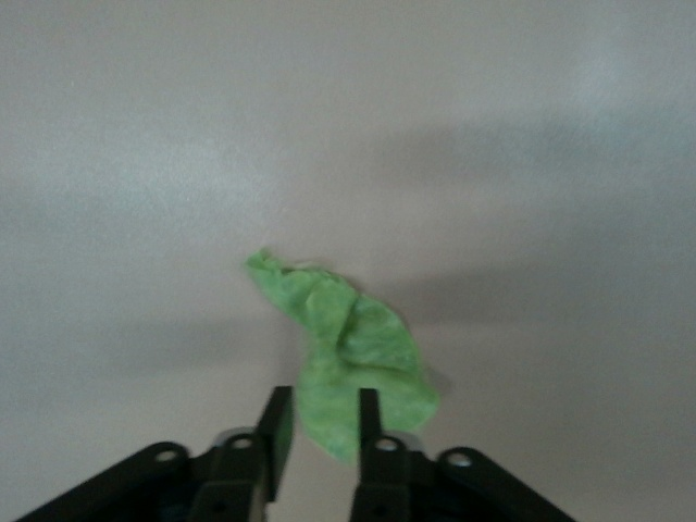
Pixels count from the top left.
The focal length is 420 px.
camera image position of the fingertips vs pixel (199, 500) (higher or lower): higher
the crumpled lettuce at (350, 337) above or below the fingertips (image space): above
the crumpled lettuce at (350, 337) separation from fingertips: 0.106 m
